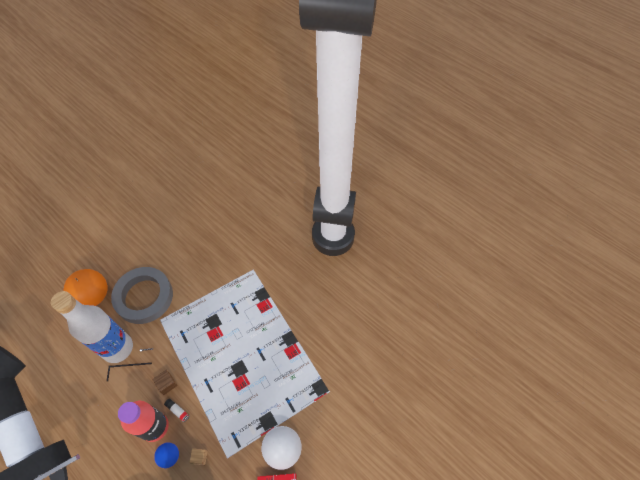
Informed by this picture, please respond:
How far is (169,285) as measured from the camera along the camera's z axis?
0.956m

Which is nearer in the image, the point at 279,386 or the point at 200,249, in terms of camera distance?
the point at 279,386

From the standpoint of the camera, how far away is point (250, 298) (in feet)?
3.176

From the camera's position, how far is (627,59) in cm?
133.9

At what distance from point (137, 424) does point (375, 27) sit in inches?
48.02

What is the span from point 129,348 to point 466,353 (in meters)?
0.643

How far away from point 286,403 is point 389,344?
0.225m

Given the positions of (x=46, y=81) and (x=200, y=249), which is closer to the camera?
(x=200, y=249)

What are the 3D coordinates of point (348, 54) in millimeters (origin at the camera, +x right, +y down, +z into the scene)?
(33, -214, 547)

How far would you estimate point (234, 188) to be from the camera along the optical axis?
110.8 cm

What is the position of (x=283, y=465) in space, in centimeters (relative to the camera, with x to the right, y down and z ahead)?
(-5.9, 36.4, 76.8)

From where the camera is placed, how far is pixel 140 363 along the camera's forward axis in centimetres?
89.7

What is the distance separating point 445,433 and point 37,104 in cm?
125.5

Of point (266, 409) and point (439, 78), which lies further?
point (439, 78)

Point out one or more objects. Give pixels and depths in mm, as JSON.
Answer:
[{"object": "block", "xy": [164, 382], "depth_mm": 854}]

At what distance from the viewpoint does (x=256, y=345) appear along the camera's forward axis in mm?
918

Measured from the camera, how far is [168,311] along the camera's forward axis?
954mm

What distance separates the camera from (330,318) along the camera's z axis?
37.28 inches
